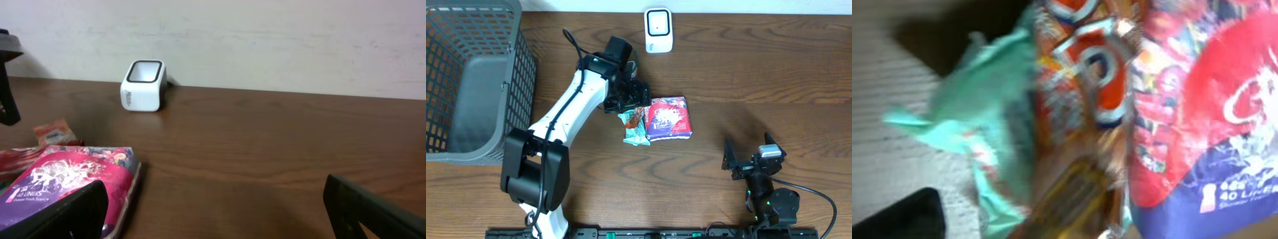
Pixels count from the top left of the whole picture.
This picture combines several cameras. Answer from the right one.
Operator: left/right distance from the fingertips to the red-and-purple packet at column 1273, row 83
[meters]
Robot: 0.056 meters to the right
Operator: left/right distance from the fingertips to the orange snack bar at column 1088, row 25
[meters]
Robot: 0.011 meters to the left
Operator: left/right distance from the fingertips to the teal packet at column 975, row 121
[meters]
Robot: 0.049 meters to the left
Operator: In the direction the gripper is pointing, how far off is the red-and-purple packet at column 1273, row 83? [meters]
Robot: 0.067 meters
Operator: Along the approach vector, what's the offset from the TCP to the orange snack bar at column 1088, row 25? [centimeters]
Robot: 4.9 centimeters
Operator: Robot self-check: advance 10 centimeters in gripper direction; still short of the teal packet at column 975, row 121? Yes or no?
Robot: no
